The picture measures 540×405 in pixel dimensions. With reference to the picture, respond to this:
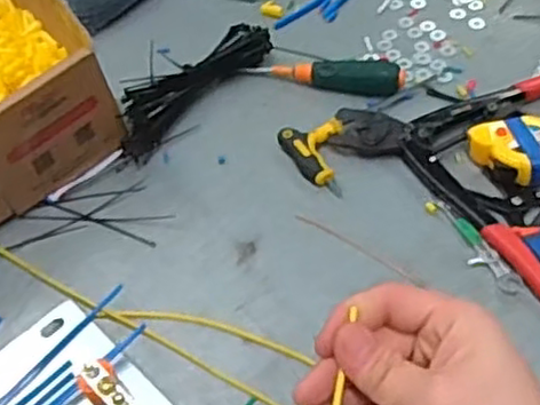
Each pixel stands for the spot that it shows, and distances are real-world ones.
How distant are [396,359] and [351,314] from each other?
0.031 meters

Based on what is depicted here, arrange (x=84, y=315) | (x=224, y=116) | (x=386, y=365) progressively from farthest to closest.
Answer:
(x=224, y=116) → (x=84, y=315) → (x=386, y=365)

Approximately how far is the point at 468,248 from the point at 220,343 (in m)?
0.217

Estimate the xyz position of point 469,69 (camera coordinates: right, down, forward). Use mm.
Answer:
(207, -138, 785)

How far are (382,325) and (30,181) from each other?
0.417 metres

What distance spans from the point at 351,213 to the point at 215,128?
0.172 metres

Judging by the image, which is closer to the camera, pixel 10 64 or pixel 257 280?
pixel 257 280

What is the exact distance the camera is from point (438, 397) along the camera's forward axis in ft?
1.101

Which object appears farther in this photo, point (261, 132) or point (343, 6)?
point (343, 6)

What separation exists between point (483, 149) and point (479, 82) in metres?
0.123

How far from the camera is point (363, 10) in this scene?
87.2cm

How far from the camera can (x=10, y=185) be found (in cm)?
67.8

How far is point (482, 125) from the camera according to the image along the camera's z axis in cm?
68.8

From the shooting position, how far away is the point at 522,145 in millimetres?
665

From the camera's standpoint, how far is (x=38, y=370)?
578 mm

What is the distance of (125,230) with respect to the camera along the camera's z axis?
680mm

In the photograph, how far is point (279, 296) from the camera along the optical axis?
62.3 cm

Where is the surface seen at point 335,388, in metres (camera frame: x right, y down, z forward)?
(0.032, 0.089, 0.371)

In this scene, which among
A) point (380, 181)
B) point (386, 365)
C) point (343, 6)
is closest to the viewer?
point (386, 365)

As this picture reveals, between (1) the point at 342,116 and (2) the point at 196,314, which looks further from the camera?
(1) the point at 342,116

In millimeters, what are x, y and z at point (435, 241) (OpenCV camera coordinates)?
(139, 33, 644)

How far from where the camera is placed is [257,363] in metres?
0.584

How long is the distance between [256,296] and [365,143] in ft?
0.615
